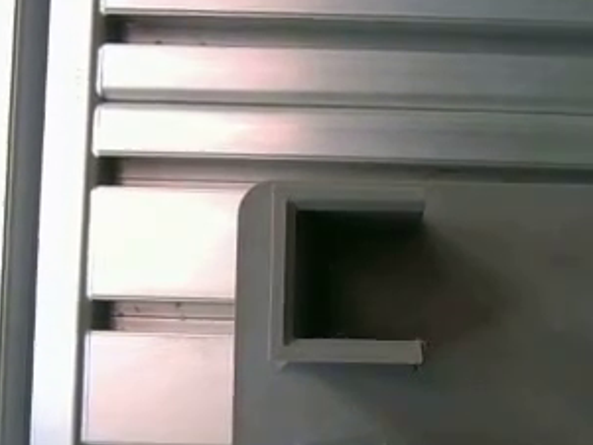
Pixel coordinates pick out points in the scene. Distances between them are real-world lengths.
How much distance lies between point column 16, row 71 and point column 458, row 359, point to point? 14.6 centimetres
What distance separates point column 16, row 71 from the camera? 23.1 centimetres
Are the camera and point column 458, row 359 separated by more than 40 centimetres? no
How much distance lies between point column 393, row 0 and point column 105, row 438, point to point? 14.5 centimetres
